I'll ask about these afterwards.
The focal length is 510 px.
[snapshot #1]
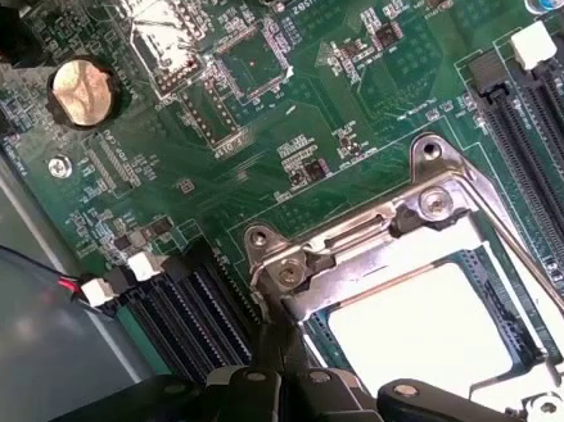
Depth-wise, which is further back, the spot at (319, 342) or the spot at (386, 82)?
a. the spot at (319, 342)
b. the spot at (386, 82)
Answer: a. the spot at (319, 342)
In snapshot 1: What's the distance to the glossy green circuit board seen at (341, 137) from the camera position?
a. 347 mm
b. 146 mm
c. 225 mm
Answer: b. 146 mm
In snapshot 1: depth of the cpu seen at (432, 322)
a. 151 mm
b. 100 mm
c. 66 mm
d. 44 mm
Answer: a. 151 mm
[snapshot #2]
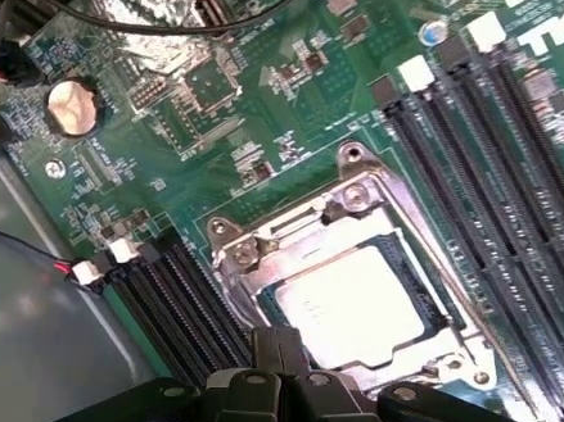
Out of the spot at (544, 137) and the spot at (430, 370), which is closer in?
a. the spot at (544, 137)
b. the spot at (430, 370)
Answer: a. the spot at (544, 137)
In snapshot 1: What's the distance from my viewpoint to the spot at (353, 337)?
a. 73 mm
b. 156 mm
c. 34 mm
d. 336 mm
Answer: b. 156 mm
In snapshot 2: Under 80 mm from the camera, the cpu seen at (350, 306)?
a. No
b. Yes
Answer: a. No
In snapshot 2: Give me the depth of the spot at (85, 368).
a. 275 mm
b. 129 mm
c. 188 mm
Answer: c. 188 mm
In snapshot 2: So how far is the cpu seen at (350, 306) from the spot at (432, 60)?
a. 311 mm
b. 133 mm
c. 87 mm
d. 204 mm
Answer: c. 87 mm
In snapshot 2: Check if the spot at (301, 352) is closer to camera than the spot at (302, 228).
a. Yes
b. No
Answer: a. Yes
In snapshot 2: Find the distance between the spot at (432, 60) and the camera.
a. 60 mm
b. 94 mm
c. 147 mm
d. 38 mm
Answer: c. 147 mm
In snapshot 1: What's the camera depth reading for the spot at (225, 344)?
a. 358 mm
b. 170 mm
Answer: b. 170 mm
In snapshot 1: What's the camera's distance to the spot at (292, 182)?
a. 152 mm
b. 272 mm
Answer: a. 152 mm
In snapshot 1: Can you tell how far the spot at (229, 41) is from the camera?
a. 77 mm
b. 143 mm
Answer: b. 143 mm
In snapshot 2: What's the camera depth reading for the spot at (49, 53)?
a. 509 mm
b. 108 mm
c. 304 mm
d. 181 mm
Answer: d. 181 mm
